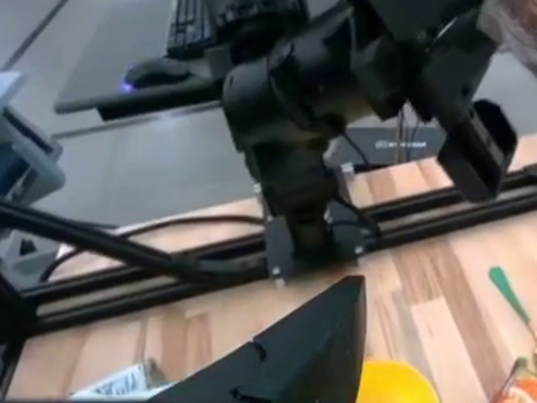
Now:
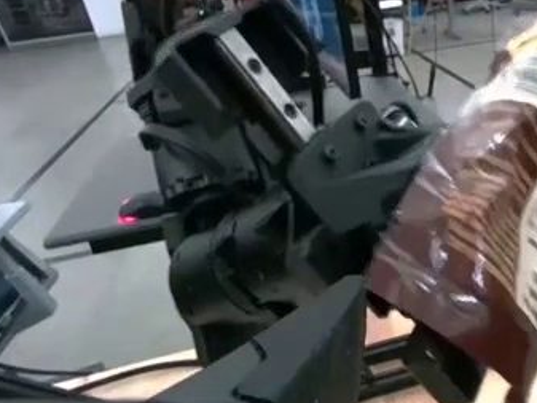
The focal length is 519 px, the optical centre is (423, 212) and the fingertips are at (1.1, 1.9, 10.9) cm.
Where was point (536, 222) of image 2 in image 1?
out of view
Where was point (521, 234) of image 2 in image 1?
out of view
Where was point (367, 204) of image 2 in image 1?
[427, 14]
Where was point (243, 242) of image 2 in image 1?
[303, 58]
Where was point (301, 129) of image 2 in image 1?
out of view
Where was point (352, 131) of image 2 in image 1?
out of view
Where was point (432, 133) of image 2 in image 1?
out of view
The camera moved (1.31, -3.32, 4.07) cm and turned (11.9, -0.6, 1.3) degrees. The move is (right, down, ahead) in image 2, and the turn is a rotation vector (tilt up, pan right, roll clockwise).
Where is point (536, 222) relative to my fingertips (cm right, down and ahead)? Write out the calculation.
Match in image 1: out of view, so can't triangulate
Depth ~ 12.5 cm
Right of the camera = (x - centre x) * depth / focal length = (536 - 423) * 12.5 / 519 = 2.7 cm
Down from the camera = (y - centre y) * depth / focal length = (222 - 212) * 12.5 / 519 = 0.2 cm
Offset = (right, down, depth) - fingertips = (2.7, 0.2, 12.5) - (1.1, 1.9, 10.9) = (1.6, -1.7, 1.6) cm
Would the fingertips close on that exact spot? no
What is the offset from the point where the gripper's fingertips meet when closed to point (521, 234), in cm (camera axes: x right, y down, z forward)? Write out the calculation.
Match in image 1: out of view, so can't triangulate
Depth ~ 12.2 cm
Right of the camera = (x - centre x) * depth / focal length = (521 - 423) * 12.2 / 519 = 2.3 cm
Down from the camera = (y - centre y) * depth / focal length = (234 - 212) * 12.2 / 519 = 0.5 cm
Offset = (right, down, depth) - fingertips = (2.3, 0.5, 12.2) - (1.1, 1.9, 10.9) = (1.2, -1.4, 1.3) cm
Would the fingertips close on that exact spot? no
